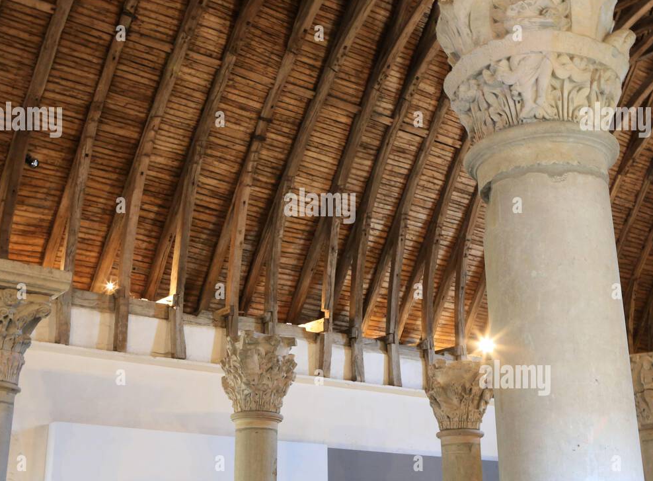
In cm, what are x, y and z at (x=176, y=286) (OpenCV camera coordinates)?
(-216, 65, 1304)

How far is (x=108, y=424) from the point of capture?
1215 cm

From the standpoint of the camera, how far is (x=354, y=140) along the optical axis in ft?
45.5

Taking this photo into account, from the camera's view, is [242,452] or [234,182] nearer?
[242,452]

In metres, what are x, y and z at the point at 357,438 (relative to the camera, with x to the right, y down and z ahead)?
(0.48, 3.10, 14.24)

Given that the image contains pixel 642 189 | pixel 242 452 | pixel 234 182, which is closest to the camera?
pixel 242 452

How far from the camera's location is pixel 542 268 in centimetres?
372

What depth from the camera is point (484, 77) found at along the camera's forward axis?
13.4 feet

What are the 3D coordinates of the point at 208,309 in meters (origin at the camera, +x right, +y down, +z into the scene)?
(-1.82, 1.07, 14.02)

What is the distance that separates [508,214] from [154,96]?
9332 millimetres

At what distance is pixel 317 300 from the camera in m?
15.3

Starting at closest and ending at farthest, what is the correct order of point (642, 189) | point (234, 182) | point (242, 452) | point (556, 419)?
point (556, 419) < point (242, 452) < point (234, 182) < point (642, 189)

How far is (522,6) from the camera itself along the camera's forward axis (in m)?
3.99

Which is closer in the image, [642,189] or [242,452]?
[242,452]

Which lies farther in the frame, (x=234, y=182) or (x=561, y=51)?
(x=234, y=182)

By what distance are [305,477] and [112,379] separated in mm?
3076

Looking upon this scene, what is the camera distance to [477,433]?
11.1m

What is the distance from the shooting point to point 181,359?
13.0 m

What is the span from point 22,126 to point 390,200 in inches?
239

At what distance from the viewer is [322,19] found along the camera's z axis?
517 inches

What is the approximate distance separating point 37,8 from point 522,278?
9241 millimetres

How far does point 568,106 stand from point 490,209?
0.56 metres

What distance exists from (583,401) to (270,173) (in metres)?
10.7
